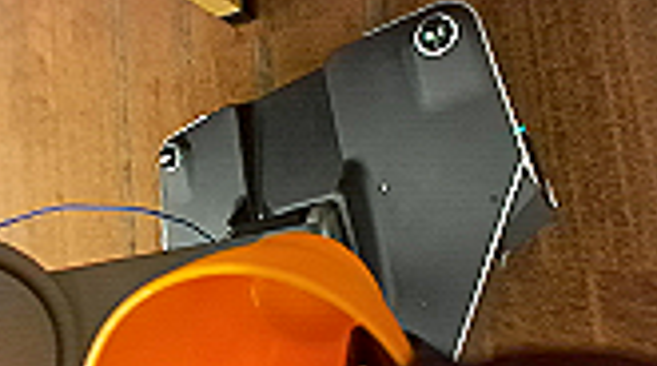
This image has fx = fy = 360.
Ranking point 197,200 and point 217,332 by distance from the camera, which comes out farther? The more distant is point 197,200.
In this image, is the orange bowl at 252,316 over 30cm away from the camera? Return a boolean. False
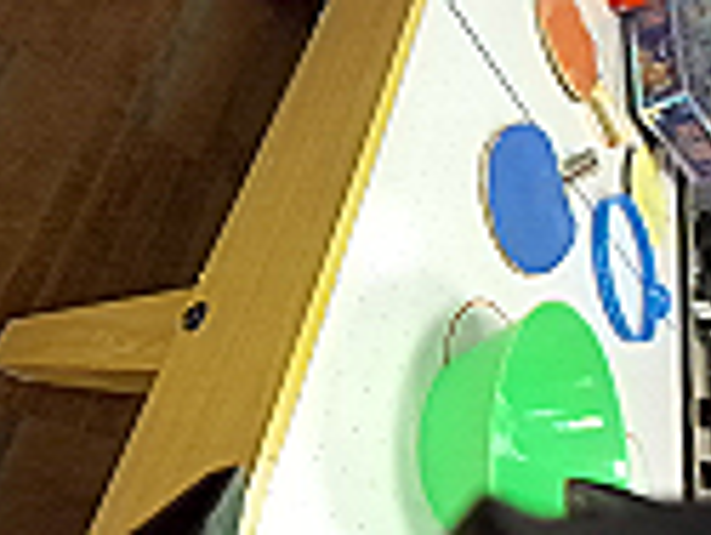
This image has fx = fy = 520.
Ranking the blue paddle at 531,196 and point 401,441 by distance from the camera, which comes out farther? The more distant is the blue paddle at 531,196.
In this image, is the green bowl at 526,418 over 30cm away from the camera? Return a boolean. True
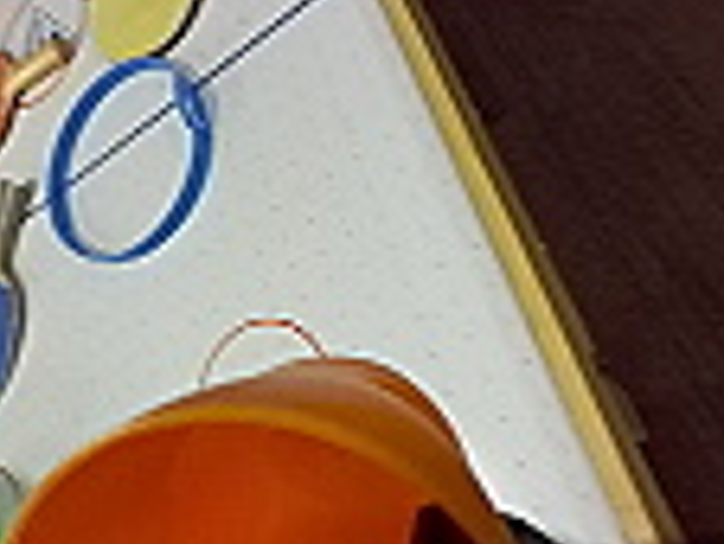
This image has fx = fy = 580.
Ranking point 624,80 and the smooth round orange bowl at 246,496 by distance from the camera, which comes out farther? The more distant is point 624,80.
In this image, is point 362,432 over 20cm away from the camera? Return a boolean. False
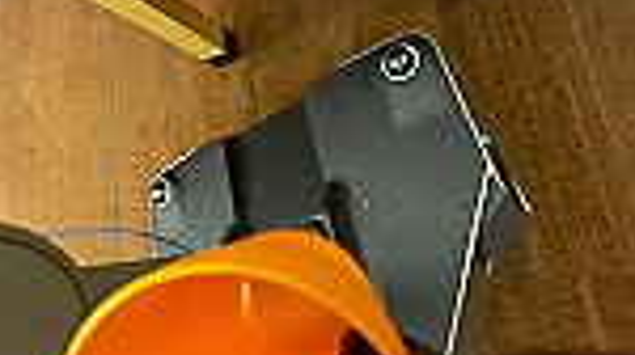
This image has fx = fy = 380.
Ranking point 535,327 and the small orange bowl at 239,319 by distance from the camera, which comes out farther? The more distant is point 535,327.
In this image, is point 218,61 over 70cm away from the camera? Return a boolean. True
